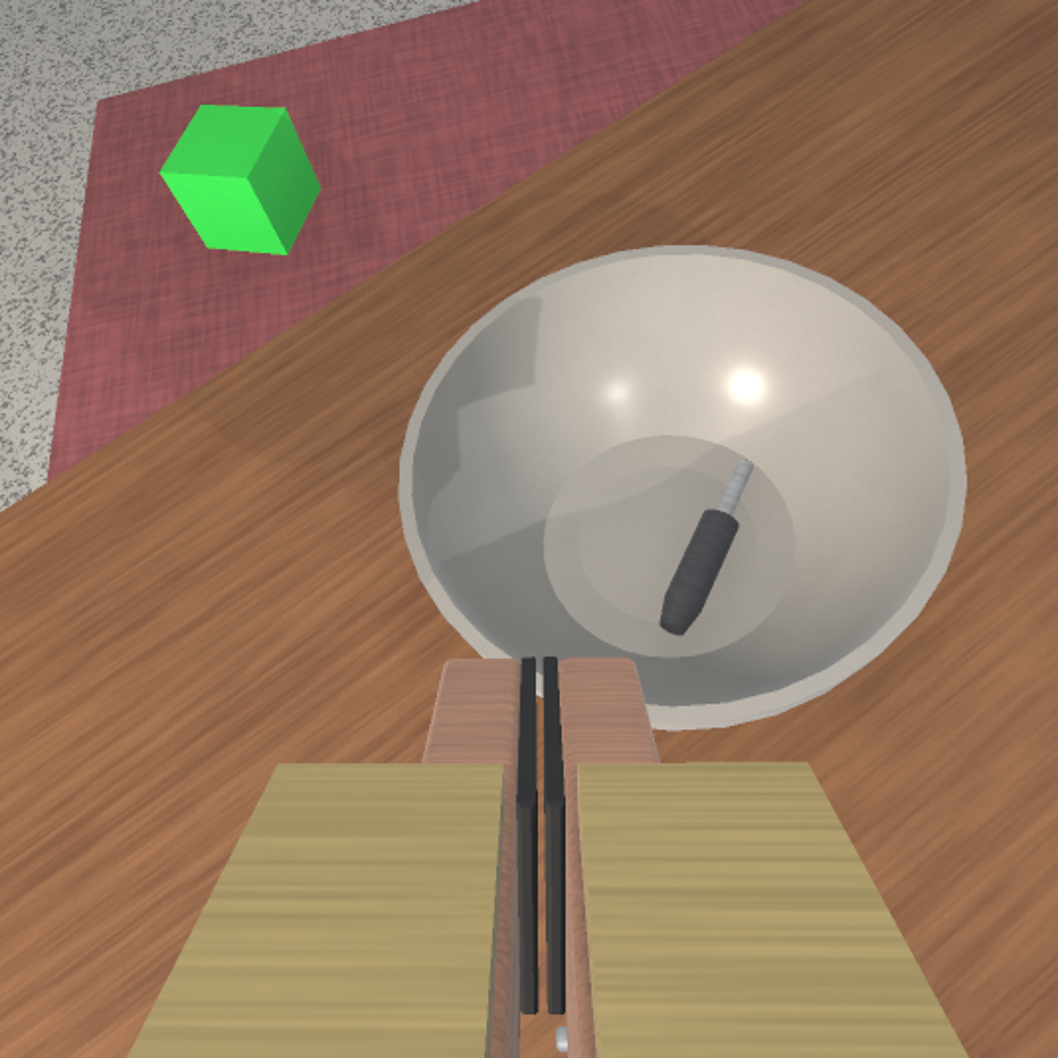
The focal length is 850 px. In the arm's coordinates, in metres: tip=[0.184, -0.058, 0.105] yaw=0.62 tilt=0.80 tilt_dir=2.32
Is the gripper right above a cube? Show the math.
Cube: at (242, 178)
Going straight down, the gripper lands at: (597, 844)
Offset right in the picture ≈ -0.101 m
Offset up in the picture ≈ 0.197 m
Picture right, in the arm's axes = (cos(yaw), sin(yaw)) = (cos(0.62), sin(0.62)) = (0.814, 0.581)
Picture up, in the arm's axes = (-sin(yaw), cos(yaw)) = (-0.581, 0.814)
Move = offset right × picture right + offset up × picture up = -0.101 × (0.814, 0.581) + 0.197 × (-0.581, 0.814) = (-0.197, 0.102) m
New position = tip + move = (0.184, -0.058) + (-0.197, 0.102) = (-0.013, 0.044) m
Distance to move = √((-0.197)² + 0.102²) = 0.222 m
Lined up (within 0.02 m)? 0.222 ≥ 0.02, so no
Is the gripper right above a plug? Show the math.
Plug: at (703, 558)
Going straight down, the gripper lands at: (597, 844)
Offset right in the picture ≈ 0.028 m
Offset up in the picture ≈ 0.062 m
Picture right, in the arm's axes = (cos(yaw), sin(yaw)) = (cos(0.62), sin(0.62)) = (0.814, 0.581)
Picture up, in the arm's axes = (-sin(yaw), cos(yaw)) = (-0.581, 0.814)
Move = offset right × picture right + offset up × picture up = 0.028 × (0.814, 0.581) + 0.062 × (-0.581, 0.814) = (-0.013, 0.067) m
New position = tip + move = (0.184, -0.058) + (-0.013, 0.067) = (0.171, 0.009) m
Distance to move = √((-0.013)² + 0.067²) = 0.068 m
Lined up (within 0.02 m)? 0.068 ≥ 0.02, so no
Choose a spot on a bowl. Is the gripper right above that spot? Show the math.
Bowl: at (649, 438)
Going straight down, the gripper lands at: (597, 844)
Offset right in the picture ≈ 0.019 m
Offset up in the picture ≈ 0.103 m
Picture right, in the arm's axes = (cos(yaw), sin(yaw)) = (cos(0.62), sin(0.62)) = (0.814, 0.581)
Picture up, in the arm's axes = (-sin(yaw), cos(yaw)) = (-0.581, 0.814)
Move = offset right × picture right + offset up × picture up = 0.019 × (0.814, 0.581) + 0.103 × (-0.581, 0.814) = (-0.044, 0.095) m
New position = tip + move = (0.184, -0.058) + (-0.044, 0.095) = (0.140, 0.037) m
Distance to move = √((-0.044)² + 0.095²) = 0.105 m
Lined up (within 0.02 m)? 0.105 ≥ 0.02, so no
